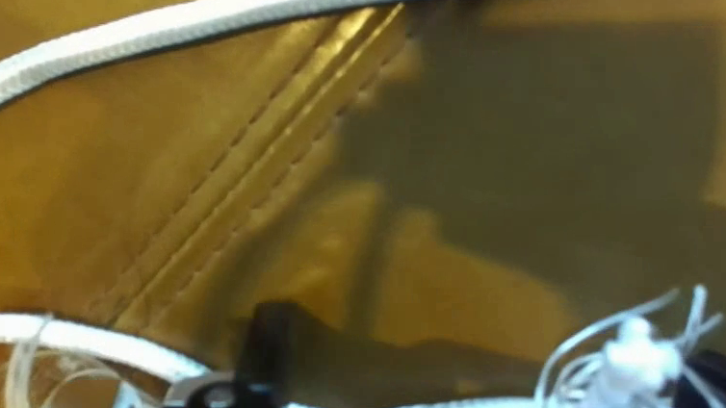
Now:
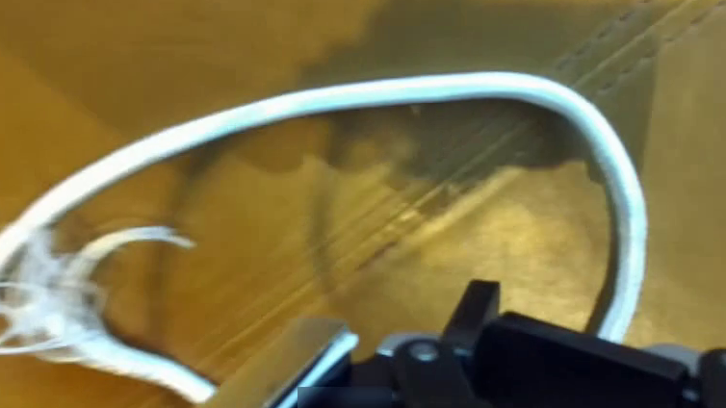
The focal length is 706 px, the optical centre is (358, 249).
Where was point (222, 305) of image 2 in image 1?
[63, 269]
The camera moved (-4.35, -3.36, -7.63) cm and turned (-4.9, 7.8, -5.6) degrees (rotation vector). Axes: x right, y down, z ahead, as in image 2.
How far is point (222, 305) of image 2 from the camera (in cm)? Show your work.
In image 1: (63, 269)
Lens distortion: small
Without the rotation = (63, 269) rotated by (4.9, -7.8, 5.6) degrees = (-56, 172)
Shift in x = -56 - 222 = -278 px
Pixels from centre = -56 - 358 = -414 px
Depth = (focal length * move right - pixels from centre * move ahead) / shift = (706 * (-4.35) - (-414) * (-7.63)) / (-278) = (-3071.1 - 3158.82) / (-278) = -6229.92 / (-278) = 22.4 cm
